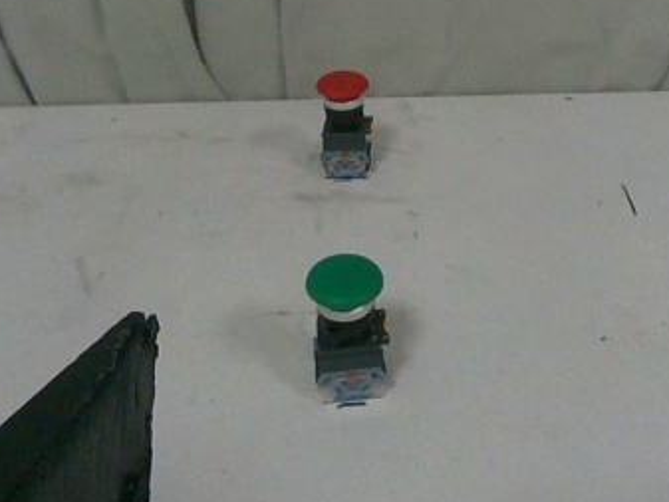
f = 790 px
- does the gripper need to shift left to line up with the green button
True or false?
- true
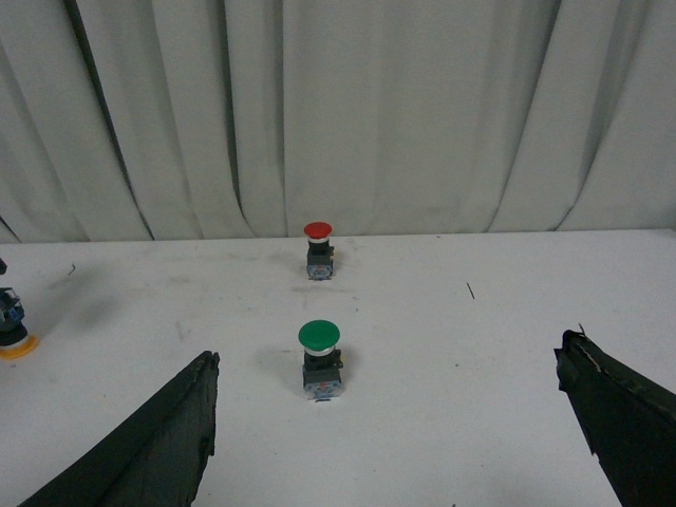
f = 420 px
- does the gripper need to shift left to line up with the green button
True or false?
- true
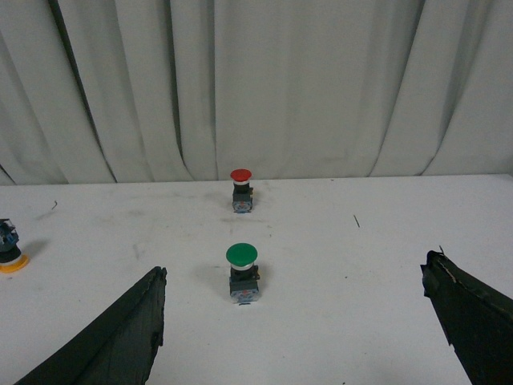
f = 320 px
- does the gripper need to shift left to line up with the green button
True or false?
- true
